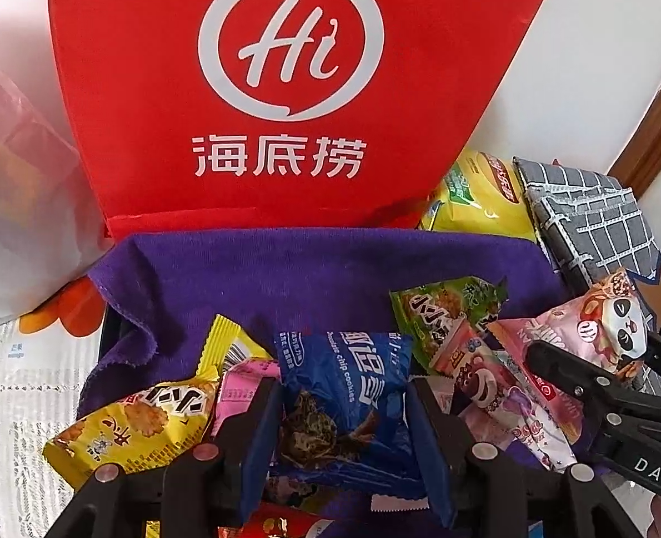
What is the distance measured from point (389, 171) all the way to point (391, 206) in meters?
0.030

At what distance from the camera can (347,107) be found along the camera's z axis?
162 mm

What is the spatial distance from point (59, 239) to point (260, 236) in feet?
0.464

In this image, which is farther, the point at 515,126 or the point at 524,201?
the point at 515,126

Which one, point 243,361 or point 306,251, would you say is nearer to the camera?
point 243,361

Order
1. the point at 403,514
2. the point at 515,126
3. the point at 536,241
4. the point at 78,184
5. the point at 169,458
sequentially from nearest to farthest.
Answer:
the point at 169,458
the point at 403,514
the point at 78,184
the point at 536,241
the point at 515,126

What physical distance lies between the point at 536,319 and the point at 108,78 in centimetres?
24.6

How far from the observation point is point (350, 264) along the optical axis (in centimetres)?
23.8

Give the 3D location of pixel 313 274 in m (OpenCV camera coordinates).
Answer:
(-0.012, 0.003, 0.233)

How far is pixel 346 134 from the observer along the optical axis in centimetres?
17.6

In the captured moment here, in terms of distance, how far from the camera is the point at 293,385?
0.111 metres

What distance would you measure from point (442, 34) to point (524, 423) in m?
0.208

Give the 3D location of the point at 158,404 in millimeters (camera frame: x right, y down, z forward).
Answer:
(-73, 55, 122)

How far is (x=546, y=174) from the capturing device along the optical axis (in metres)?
0.307

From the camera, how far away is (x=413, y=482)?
10.0 cm

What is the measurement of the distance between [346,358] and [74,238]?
204mm

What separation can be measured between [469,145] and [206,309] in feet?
1.058

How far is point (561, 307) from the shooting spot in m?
0.152

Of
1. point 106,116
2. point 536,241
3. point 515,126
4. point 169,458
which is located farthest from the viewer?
point 515,126

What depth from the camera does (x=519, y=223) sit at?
0.946 ft

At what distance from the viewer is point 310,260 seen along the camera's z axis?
230 millimetres

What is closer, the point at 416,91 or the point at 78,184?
the point at 416,91

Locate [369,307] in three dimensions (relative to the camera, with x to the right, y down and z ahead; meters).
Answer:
(0.026, 0.027, 0.232)
